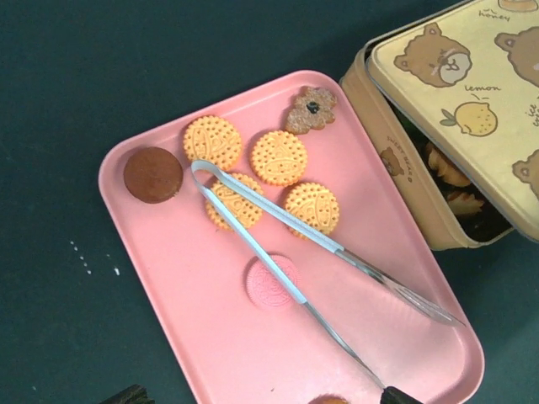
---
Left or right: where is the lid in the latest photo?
Right
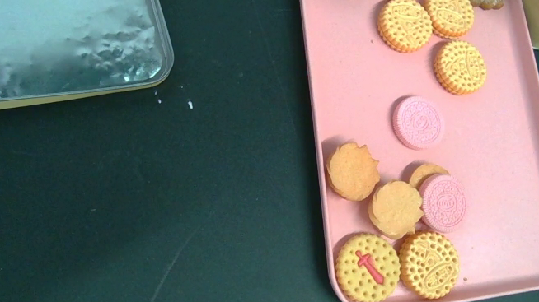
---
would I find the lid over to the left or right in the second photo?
Left
